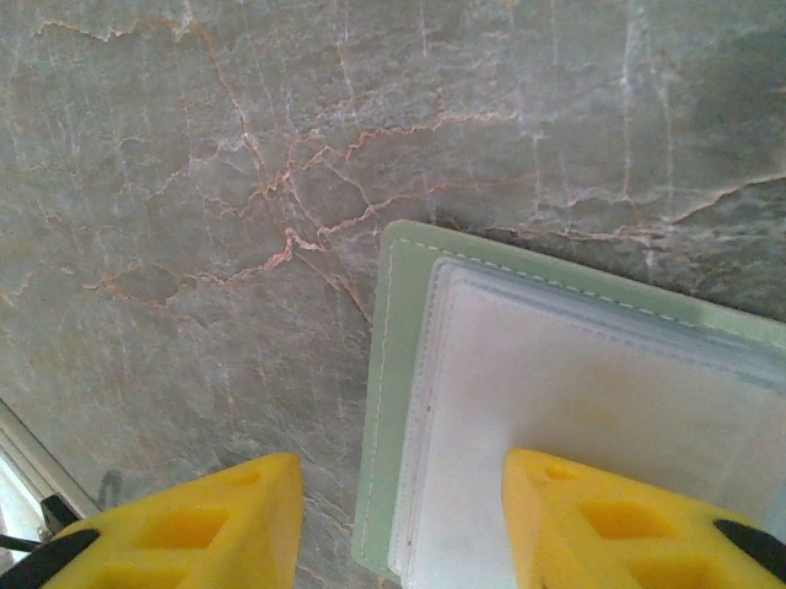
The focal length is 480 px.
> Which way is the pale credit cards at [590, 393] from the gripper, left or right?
right
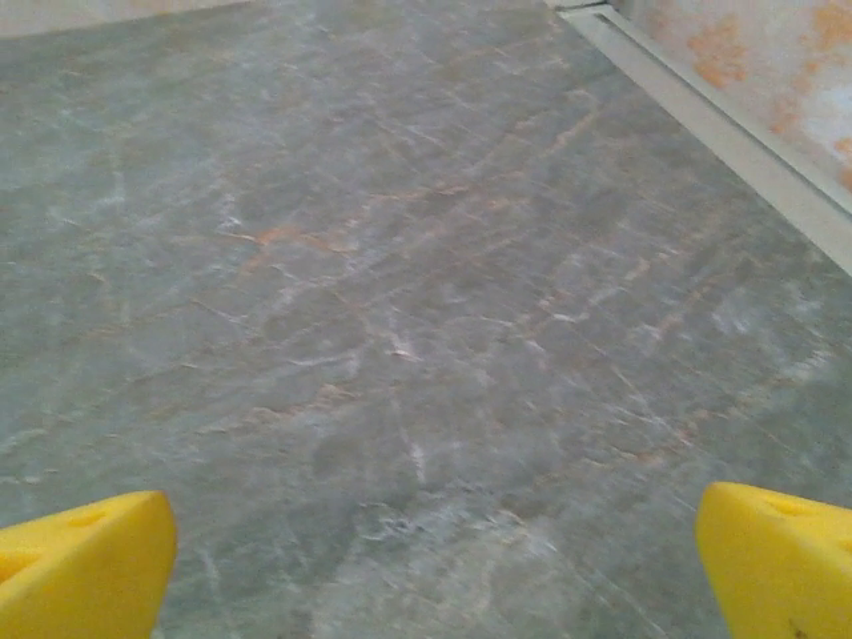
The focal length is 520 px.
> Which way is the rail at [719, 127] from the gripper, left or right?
right
